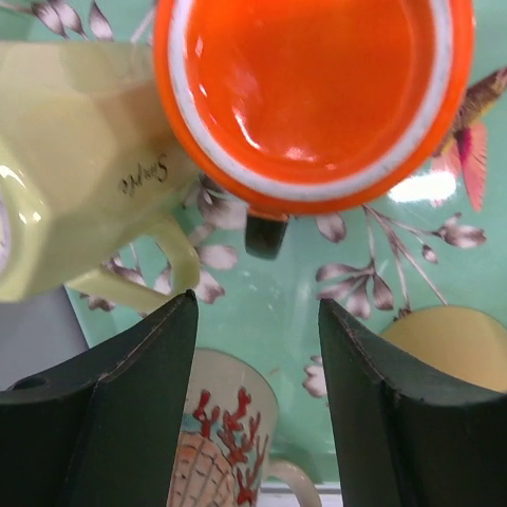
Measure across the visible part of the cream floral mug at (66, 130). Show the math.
Actual size ~ 7.9 cm
Opposite edges: (66, 42), (66, 283)
Size in the image = 283 - 42 = 241 px
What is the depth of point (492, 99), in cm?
17.4
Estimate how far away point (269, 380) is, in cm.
25.7
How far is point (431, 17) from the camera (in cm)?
9.3
